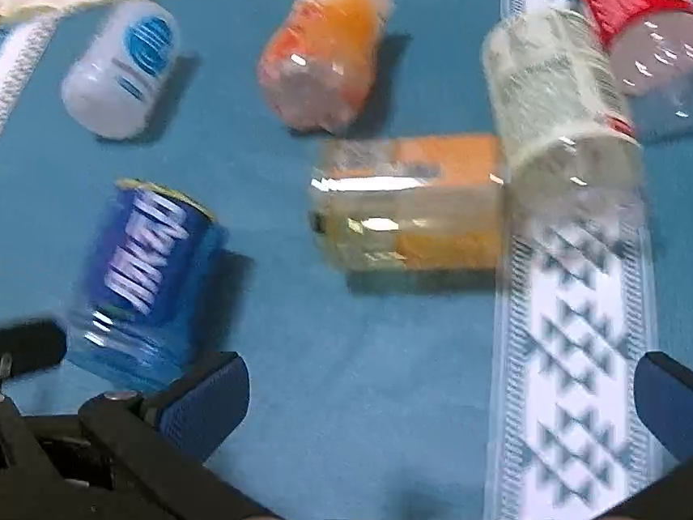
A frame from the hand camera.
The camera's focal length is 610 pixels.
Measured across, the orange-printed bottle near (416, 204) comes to 0.05 metres.
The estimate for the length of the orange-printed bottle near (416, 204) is 0.08 metres.
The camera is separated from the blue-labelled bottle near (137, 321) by 0.23 metres.
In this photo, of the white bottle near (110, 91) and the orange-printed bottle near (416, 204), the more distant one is the white bottle.
